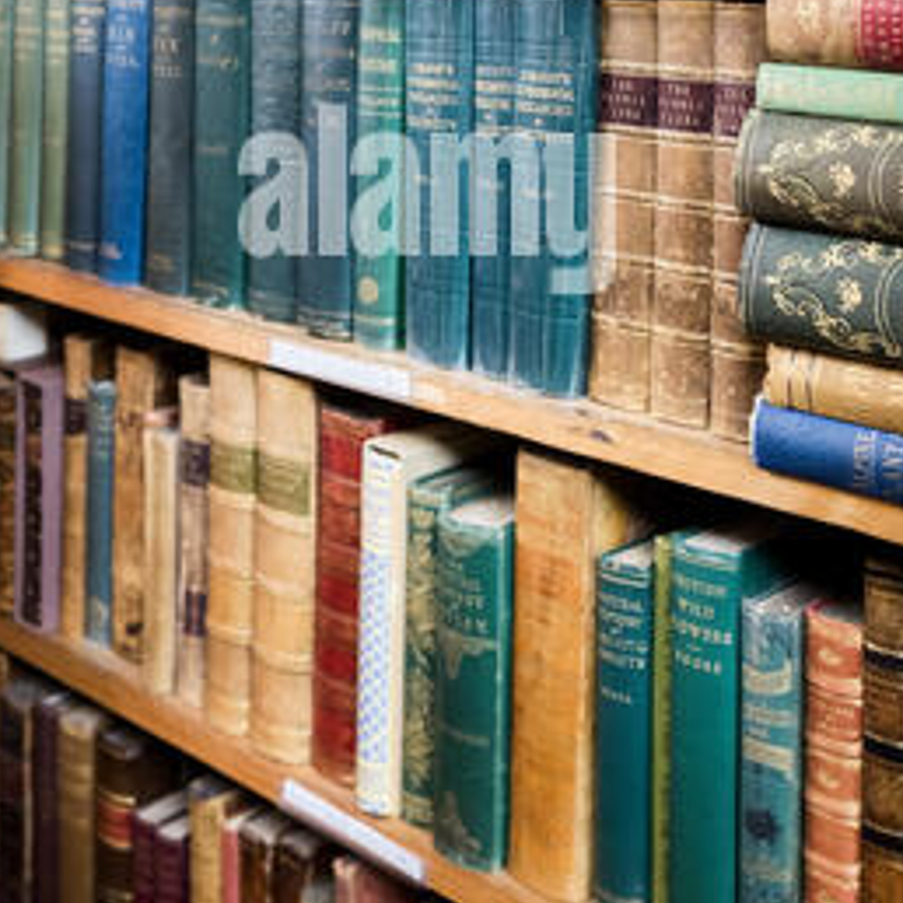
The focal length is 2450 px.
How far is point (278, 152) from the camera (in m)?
1.328
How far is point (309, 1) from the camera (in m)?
1.298
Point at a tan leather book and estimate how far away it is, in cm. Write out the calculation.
Location: (558, 666)
Endpoints: (547, 897), (565, 460)
Size in pixels = √((565 - 547)² + (897 - 460)²) = 437 px
True size ≈ 21.7 cm
Depth = focal length × true size / size in pixels = 2450 × 21.7 / 437 = 121.7 cm
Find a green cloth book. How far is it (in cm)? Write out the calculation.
Location: (474, 680)
Endpoints: (474, 869), (477, 502)
Size in pixels = √((477 - 474)² + (869 - 502)²) = 367 px
True size ≈ 18.6 cm
Depth = focal length × true size / size in pixels = 2450 × 18.6 / 367 = 124.2 cm
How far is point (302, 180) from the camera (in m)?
1.315
